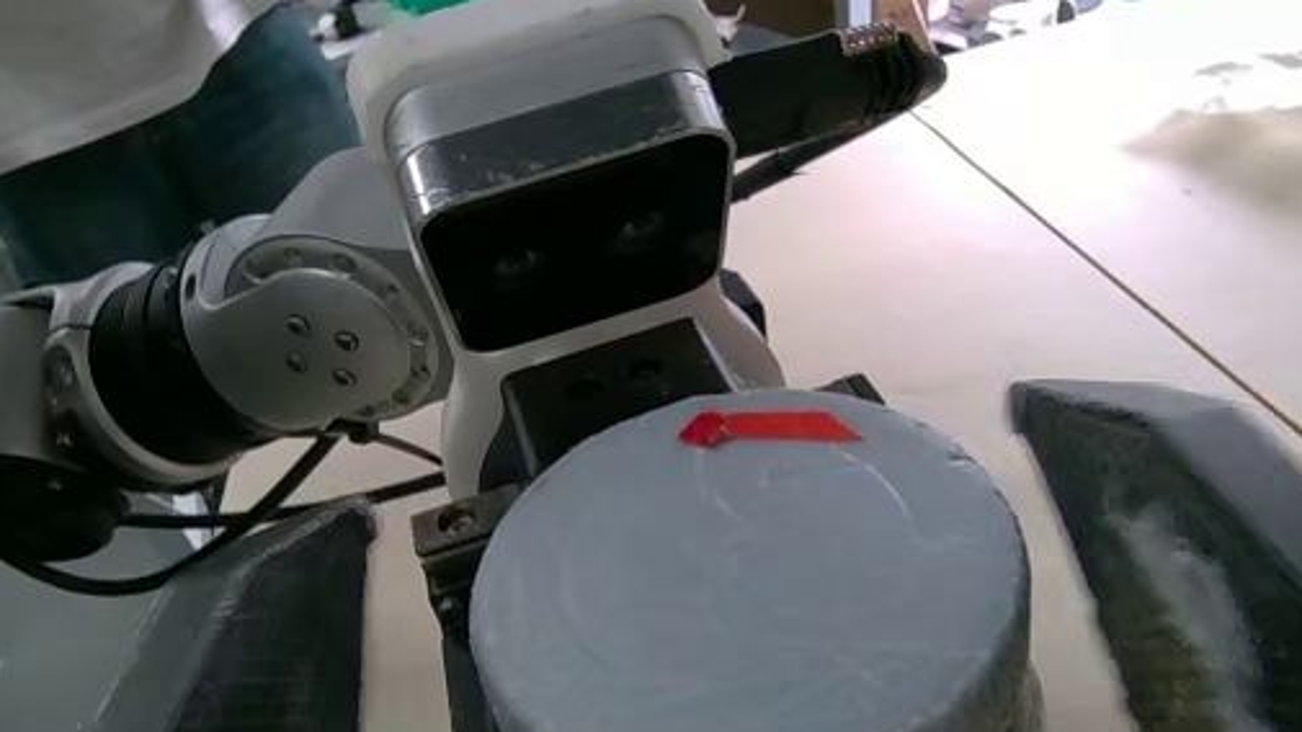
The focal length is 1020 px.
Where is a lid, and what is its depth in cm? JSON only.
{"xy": [746, 614], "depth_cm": 8.2}
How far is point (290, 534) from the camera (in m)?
0.088
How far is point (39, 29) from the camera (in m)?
0.892
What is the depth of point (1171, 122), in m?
0.495
